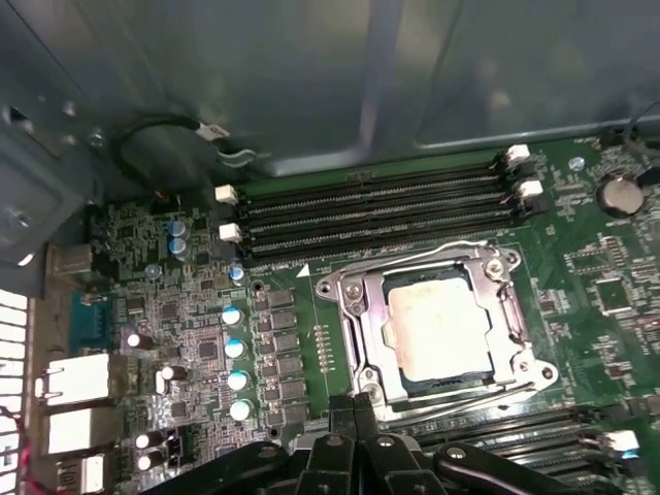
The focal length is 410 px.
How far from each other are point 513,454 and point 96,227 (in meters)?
0.219

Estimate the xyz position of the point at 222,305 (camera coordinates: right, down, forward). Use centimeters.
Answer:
(-5.0, 2.6, 19.5)

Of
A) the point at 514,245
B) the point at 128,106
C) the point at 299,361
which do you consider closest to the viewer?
the point at 128,106

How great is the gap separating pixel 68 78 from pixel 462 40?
138mm

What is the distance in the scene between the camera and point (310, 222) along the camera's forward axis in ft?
0.683

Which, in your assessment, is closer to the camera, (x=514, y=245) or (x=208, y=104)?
(x=208, y=104)

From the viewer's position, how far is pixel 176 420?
0.588 feet

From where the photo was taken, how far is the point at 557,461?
0.172m

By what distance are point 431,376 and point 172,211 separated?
0.490 ft

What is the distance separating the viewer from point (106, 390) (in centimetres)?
15.5

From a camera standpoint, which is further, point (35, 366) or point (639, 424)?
point (639, 424)

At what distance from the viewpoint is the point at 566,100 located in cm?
19.6

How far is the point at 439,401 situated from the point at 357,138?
0.422 feet

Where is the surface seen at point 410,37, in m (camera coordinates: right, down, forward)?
(0.029, -0.076, 0.144)

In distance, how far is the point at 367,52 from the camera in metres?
0.148

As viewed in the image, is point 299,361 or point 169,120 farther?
point 299,361

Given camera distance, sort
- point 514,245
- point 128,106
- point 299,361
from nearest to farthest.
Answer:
point 128,106
point 299,361
point 514,245

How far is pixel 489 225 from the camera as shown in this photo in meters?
0.207

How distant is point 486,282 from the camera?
193 mm

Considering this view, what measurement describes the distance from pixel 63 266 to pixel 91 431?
0.070m

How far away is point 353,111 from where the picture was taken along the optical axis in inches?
7.14

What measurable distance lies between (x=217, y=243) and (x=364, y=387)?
94 mm

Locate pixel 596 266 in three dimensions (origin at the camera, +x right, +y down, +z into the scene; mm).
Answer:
(135, 7, 204)
